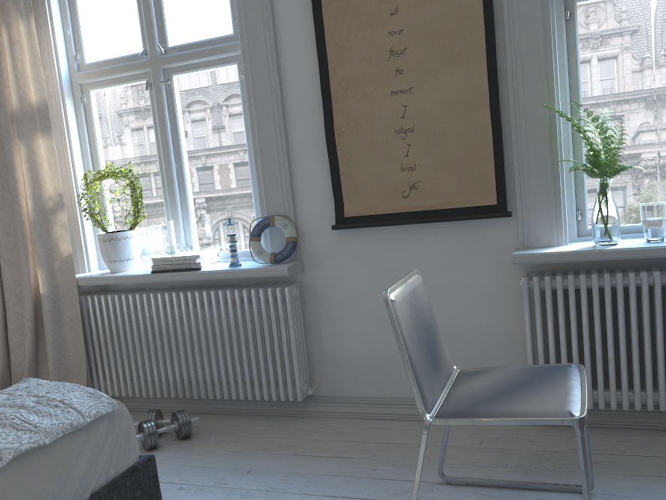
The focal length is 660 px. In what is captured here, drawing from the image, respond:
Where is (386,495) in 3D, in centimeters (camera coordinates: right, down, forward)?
(19, 86, 231)

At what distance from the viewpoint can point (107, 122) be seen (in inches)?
139

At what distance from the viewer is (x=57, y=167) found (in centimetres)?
327

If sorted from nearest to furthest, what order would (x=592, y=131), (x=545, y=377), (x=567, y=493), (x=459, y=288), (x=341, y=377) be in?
(x=545, y=377) < (x=567, y=493) < (x=592, y=131) < (x=459, y=288) < (x=341, y=377)

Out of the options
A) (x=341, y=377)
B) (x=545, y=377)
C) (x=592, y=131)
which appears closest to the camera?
(x=545, y=377)

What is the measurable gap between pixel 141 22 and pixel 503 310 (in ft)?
7.42

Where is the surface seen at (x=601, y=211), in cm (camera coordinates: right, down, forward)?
(102, -15, 254)

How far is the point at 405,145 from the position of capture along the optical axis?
284 centimetres

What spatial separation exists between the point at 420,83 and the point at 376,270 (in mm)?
834

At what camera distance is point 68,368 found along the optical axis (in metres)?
3.43

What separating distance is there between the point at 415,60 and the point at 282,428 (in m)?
1.73

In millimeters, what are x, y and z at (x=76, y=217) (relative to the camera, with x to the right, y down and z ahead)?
(-1369, -173, 3514)

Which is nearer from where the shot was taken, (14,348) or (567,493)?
(567,493)

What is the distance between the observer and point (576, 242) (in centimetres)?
274

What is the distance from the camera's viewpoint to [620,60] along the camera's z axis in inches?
105

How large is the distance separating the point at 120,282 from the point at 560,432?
2.14 meters

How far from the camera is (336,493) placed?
236 cm

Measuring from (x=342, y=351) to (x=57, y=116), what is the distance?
1.93 m

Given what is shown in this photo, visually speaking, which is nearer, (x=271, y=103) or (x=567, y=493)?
(x=567, y=493)

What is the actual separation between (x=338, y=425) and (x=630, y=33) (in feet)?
6.71

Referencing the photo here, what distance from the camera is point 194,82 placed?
10.9 feet

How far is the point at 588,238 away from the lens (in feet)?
9.01

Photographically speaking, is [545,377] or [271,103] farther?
[271,103]
